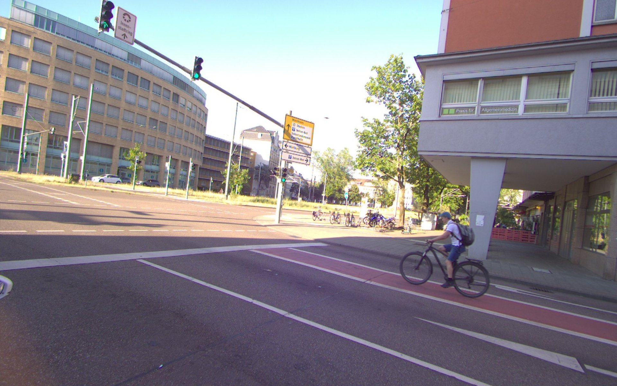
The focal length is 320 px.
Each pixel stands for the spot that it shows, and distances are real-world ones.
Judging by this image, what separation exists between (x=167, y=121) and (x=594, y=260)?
74794mm

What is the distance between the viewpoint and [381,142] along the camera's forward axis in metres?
26.2

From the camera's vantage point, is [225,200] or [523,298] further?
[225,200]

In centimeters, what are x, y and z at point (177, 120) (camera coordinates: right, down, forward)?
(-3072, -1817, 7366)

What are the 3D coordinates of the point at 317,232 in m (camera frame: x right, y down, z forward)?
(0.37, 1.50, 15.98)

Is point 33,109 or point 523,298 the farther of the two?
point 33,109

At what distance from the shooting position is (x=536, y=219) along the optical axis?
29.6 metres

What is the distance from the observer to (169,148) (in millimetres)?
72333

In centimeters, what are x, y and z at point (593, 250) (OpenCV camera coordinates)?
(1163, 192, 1302)

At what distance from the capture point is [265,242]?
10.7 meters

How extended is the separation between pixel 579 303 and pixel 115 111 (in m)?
70.4

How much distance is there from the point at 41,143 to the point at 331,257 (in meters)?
62.2

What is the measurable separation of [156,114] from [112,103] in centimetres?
920

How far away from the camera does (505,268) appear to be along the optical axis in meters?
11.3

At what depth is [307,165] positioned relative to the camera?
18771 mm

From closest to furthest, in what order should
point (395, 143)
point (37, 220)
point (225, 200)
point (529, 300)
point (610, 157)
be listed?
point (529, 300) → point (37, 220) → point (610, 157) → point (395, 143) → point (225, 200)

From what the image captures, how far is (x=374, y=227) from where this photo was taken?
85.0 feet

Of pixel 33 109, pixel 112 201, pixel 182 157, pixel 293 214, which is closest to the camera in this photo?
pixel 112 201

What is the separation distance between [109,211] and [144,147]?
2369 inches

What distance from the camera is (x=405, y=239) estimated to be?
63.4 ft

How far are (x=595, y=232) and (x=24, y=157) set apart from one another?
69.6m

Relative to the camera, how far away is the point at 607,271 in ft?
36.3

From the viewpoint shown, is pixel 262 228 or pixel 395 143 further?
pixel 395 143
